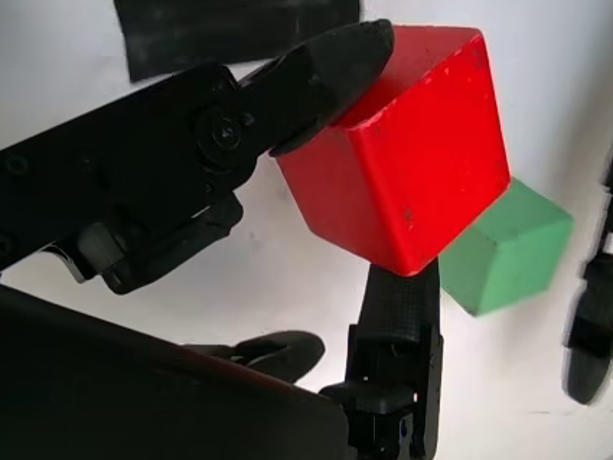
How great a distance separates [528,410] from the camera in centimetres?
51.4

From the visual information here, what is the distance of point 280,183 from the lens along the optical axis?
23.7cm

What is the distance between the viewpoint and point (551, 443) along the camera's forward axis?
603 mm

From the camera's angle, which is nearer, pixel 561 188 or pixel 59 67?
pixel 59 67

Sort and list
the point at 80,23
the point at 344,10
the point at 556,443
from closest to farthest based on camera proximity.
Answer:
the point at 80,23 < the point at 344,10 < the point at 556,443

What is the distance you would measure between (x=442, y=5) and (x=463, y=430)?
365 mm

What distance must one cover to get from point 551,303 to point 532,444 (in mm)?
240

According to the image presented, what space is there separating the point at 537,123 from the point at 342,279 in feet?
0.41

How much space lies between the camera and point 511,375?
1.478ft

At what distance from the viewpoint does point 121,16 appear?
0.573 feet

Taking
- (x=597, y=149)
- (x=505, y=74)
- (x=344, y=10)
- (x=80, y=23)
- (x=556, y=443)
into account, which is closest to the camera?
(x=80, y=23)

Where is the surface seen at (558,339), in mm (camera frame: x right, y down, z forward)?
(203, 88, 452)

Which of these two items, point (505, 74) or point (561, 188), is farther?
point (561, 188)

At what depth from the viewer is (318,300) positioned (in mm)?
290

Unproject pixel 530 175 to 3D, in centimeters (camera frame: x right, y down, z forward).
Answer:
(12.0, -2.9, 30.9)

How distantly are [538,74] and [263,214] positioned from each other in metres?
0.15

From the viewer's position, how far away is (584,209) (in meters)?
0.35

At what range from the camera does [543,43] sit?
0.26m

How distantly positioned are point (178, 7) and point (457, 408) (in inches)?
14.64

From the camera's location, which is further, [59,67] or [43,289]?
[43,289]

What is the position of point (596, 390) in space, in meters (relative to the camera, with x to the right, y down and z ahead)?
(0.152, 0.084, 0.293)

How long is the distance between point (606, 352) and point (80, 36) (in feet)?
0.89

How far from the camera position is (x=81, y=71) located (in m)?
0.18
